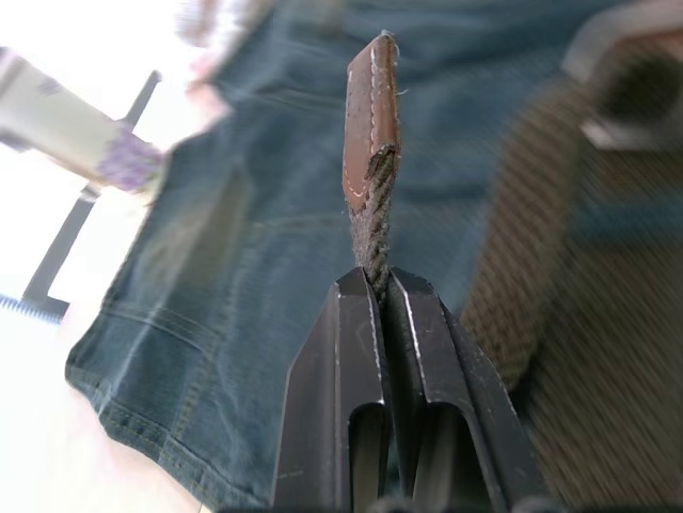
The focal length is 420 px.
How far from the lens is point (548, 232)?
5.21 inches

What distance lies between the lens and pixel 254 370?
0.228 meters

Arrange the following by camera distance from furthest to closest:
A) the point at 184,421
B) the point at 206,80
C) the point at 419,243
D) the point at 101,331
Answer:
1. the point at 206,80
2. the point at 101,331
3. the point at 184,421
4. the point at 419,243

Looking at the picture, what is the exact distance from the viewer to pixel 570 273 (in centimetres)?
12.7

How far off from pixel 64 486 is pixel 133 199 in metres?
0.281

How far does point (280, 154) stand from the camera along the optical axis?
30.4 cm

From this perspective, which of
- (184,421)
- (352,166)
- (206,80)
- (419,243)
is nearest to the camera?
(352,166)

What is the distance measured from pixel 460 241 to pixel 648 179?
0.069 m

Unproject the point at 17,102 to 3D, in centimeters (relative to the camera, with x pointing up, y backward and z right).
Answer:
(13.8, -37.2, -28.9)

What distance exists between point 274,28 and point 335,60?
15.2 cm

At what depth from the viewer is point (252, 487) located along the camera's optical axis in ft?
0.607

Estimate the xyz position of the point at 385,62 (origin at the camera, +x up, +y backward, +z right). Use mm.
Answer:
(46, -100, 11)

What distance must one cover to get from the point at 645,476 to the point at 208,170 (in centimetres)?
35.6

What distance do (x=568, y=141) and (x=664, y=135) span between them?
0.027 meters

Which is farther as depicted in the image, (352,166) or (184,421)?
(184,421)

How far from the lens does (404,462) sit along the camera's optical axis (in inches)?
2.55

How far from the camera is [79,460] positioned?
30.7cm

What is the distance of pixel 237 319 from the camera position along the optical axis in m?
0.259

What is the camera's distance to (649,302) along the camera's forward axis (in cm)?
11.3

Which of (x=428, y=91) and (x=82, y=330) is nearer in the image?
(x=428, y=91)

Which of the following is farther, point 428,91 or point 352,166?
point 428,91

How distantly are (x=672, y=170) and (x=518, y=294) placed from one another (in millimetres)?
58

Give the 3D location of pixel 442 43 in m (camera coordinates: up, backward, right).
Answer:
(0.116, -0.227, 0.057)
